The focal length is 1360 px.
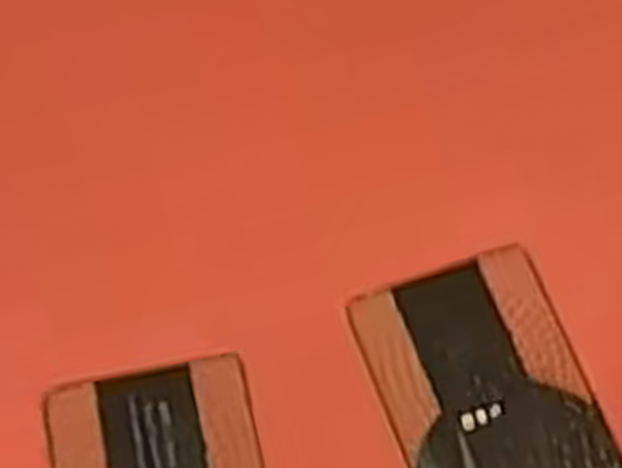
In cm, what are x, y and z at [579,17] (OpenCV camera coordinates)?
(7.5, -6.1, 38.3)

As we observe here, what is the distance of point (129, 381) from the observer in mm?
327

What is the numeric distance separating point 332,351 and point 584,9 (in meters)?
0.129

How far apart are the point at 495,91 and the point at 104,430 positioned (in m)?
0.141

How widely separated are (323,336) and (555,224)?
0.217 feet

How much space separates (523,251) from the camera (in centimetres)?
34.1

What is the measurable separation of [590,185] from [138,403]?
127mm

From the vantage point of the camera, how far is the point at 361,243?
0.347m

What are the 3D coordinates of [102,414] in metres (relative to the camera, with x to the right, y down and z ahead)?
(-0.050, 0.043, 0.324)

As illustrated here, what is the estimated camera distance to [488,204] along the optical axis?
34.9 centimetres

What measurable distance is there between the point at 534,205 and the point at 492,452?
66 mm

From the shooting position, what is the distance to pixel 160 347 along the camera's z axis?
33.2 cm

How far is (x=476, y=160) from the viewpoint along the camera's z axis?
35.8 centimetres

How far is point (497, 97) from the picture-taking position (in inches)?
14.63

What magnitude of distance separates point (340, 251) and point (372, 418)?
0.046 meters

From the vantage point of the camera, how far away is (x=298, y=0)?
1.330 ft

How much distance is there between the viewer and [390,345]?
331 mm

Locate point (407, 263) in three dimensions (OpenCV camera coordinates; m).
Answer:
(0.024, 0.008, 0.340)
